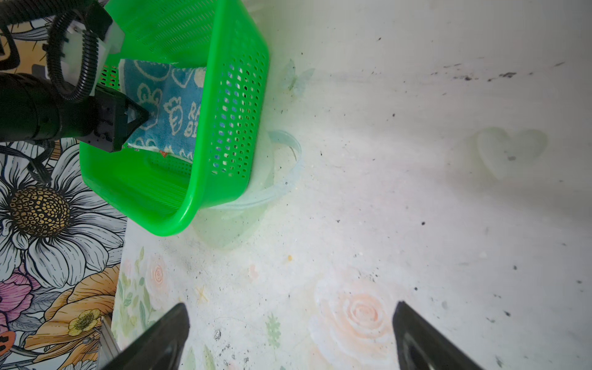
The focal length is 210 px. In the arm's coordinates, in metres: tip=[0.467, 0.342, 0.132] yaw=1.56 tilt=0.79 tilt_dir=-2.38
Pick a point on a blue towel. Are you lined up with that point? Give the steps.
Blue towel: pixel (163, 88)
Where the gripper would land, going straight down: (361, 262)
Gap right in the picture ≈ -0.313 m
Gap up in the picture ≈ 0.238 m
Picture right, in the arm's axes = (cos(yaw), sin(yaw)) = (cos(1.56), sin(1.56)) = (0.011, 1.000)
Picture up, in the arm's axes = (-sin(yaw), cos(yaw)) = (-1.000, 0.011)
Move = gap right · picture right + gap up · picture up = -0.313 · (0.011, 1.000) + 0.238 · (-1.000, 0.011) = (-0.241, -0.310) m
Target = tip + move = (0.467, 0.342) + (-0.241, -0.310) = (0.226, 0.032) m
Length of the move = √((-0.241)² + (-0.310)²) = 0.393 m
Lined up (within 0.02 m)? 0.393 ≥ 0.02, so no
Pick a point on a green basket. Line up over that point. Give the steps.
Green basket: pixel (186, 32)
Where the gripper would land, going straight down: (361, 262)
Gap right in the picture ≈ -0.226 m
Gap up in the picture ≈ 0.282 m
Picture right, in the arm's axes = (cos(yaw), sin(yaw)) = (cos(1.56), sin(1.56)) = (0.011, 1.000)
Picture up, in the arm's axes = (-sin(yaw), cos(yaw)) = (-1.000, 0.011)
Move = gap right · picture right + gap up · picture up = -0.226 · (0.011, 1.000) + 0.282 · (-1.000, 0.011) = (-0.284, -0.223) m
Target = tip + move = (0.467, 0.342) + (-0.284, -0.223) = (0.183, 0.119) m
Length of the move = √((-0.284)² + (-0.223)²) = 0.361 m
Lined up already (within 0.02 m)? 0.361 ≥ 0.02, so no
